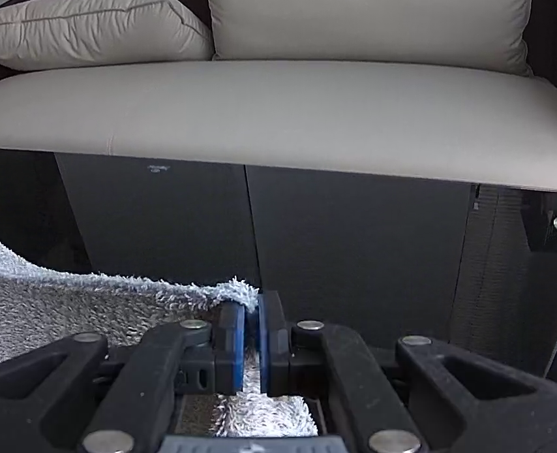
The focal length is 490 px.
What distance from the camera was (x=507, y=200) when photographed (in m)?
0.57

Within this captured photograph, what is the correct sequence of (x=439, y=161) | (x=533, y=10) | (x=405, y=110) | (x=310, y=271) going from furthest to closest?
(x=533, y=10), (x=405, y=110), (x=439, y=161), (x=310, y=271)

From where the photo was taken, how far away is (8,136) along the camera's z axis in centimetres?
101.4

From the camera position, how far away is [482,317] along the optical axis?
41.9 cm

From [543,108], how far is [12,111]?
135.8 centimetres

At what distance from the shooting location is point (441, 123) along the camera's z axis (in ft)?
2.86

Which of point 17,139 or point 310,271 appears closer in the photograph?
point 310,271

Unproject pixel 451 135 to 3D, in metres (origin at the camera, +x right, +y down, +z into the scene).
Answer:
(0.314, -0.160, 0.826)

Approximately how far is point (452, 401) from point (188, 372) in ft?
0.17

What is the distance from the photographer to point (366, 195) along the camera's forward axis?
2.013ft

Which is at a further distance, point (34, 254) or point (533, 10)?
point (533, 10)

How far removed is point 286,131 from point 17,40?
1217 mm

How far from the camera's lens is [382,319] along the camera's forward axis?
435 millimetres

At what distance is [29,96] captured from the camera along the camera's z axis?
130.4 cm

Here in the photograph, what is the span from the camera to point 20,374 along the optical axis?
0.08m

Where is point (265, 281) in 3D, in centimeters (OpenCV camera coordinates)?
(-1.4, 5.7, 49.8)

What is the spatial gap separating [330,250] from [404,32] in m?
0.89

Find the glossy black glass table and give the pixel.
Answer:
(387, 247)
